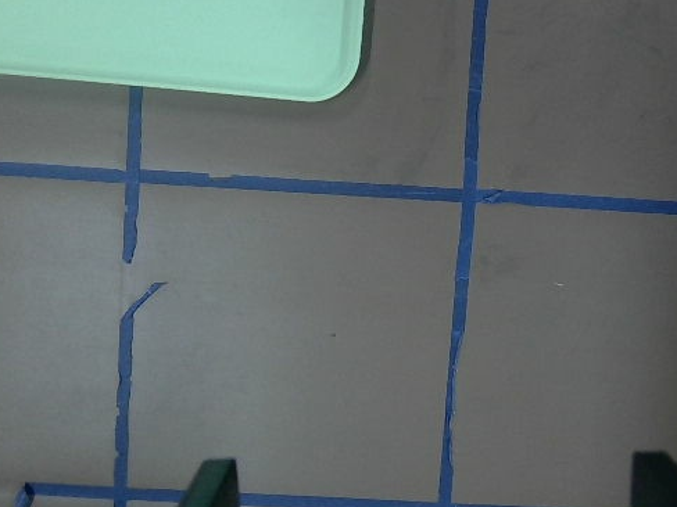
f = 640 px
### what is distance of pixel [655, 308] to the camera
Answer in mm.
468 mm from the camera.

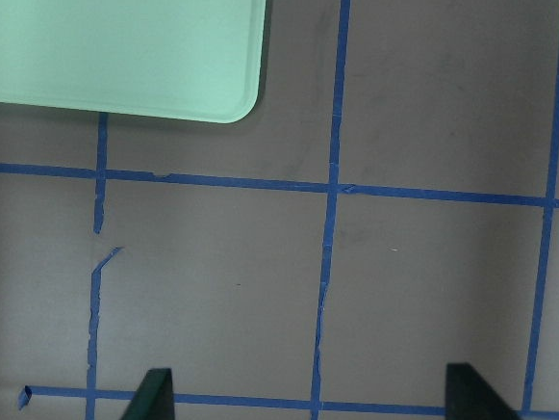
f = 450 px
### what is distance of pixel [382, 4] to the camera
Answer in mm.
468 mm from the camera.

